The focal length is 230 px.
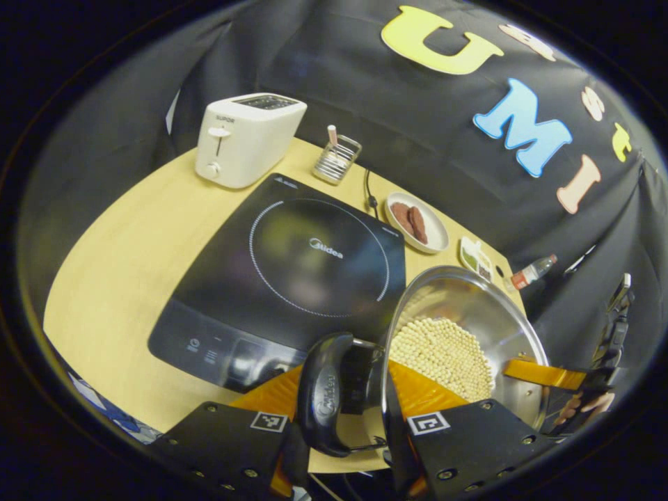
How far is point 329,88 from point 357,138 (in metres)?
0.212

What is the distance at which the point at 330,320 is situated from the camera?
0.240m

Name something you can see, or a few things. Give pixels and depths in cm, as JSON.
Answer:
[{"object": "cooktop", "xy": [296, 272], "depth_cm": 26.3}, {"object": "pot", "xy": [463, 334], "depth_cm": 22.0}]

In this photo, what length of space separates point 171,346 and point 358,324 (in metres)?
0.210

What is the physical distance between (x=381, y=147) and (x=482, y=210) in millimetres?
481

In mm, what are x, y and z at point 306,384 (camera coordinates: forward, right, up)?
(80, -13, -66)

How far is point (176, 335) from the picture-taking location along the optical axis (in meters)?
0.155

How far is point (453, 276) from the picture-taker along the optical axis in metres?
0.212

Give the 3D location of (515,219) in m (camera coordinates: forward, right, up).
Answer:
(0.703, 0.759, 0.156)

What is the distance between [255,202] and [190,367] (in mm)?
259

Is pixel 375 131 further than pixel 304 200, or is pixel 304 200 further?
pixel 375 131

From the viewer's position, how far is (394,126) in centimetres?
55.8

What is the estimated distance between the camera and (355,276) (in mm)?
299

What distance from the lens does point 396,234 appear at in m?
0.409

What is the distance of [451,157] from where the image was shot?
0.598m

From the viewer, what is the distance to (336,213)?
0.371 m

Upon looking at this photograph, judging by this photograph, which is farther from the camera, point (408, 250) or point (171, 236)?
point (408, 250)

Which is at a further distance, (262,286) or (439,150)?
(439,150)
